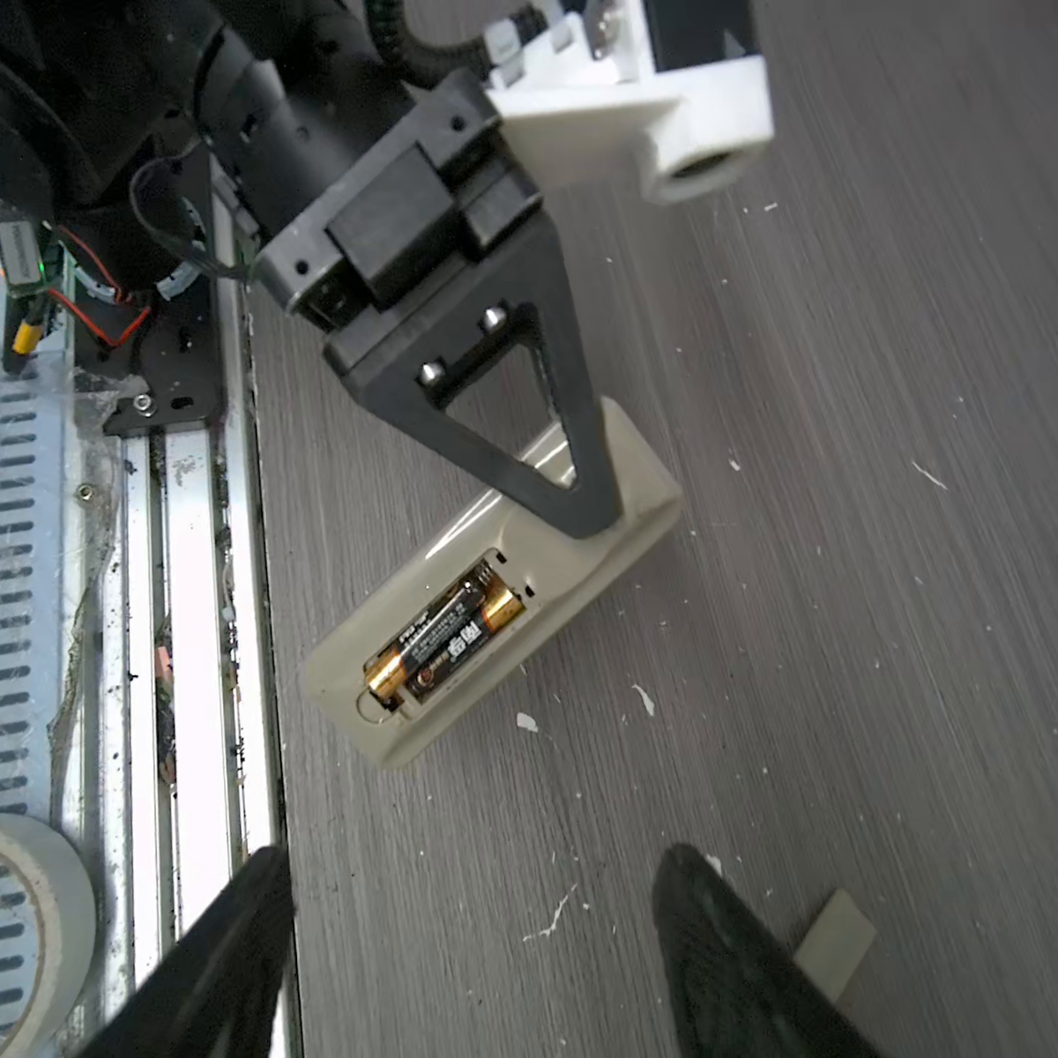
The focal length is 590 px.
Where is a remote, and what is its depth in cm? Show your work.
Position in the image: (562, 560)
Edge pixels: (444, 529), (545, 641)
Size in pixels = √((545 - 444)² + (641 - 529)²) = 151 px
True size ≈ 4.9 cm
Distance from the camera = focal length × true size / size in pixels = 590 × 4.9 / 151 = 19.1 cm
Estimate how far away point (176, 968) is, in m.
0.068
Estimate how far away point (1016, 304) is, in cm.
38.3
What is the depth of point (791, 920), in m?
0.274
